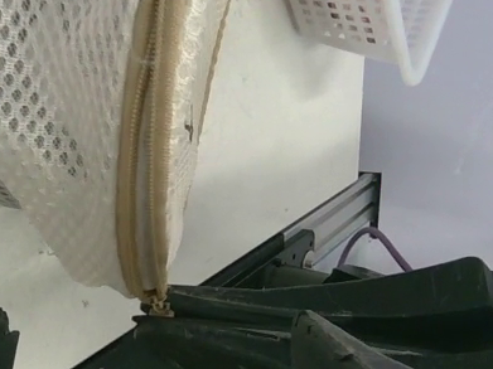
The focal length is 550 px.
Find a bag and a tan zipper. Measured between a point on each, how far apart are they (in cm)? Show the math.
Bag: pixel (19, 58), depth ≈ 14.6 cm
Tan zipper: pixel (145, 136), depth ≈ 13.4 cm
Difference across the image ≈ 4.2 cm
Depth difference = 14.6 - 13.4 = 1.2 cm
Distance = √(difference across the image² + depth difference²) = √(4.2² + 1.2²) = 4.4 cm
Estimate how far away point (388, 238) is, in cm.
75.3
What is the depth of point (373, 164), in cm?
72.9
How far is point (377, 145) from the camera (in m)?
0.72
